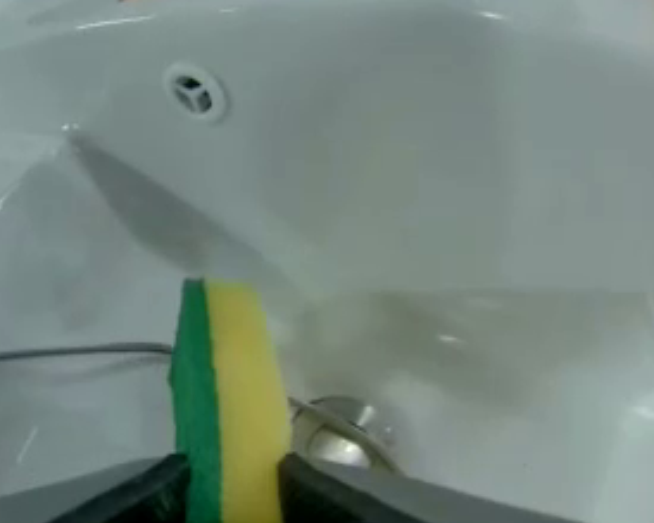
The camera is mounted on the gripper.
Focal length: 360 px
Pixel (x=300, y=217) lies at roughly 15.2 centimeters from the camera.
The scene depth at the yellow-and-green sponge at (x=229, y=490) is 9.1 centimeters.
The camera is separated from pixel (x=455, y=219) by 12.4 centimeters.
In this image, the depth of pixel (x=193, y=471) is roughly 9.1 centimeters.
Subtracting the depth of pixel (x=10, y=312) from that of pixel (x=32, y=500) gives -9.0 centimeters.
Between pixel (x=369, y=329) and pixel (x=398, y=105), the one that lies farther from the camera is pixel (x=369, y=329).
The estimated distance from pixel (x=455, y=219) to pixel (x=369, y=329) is 7.5 centimeters.
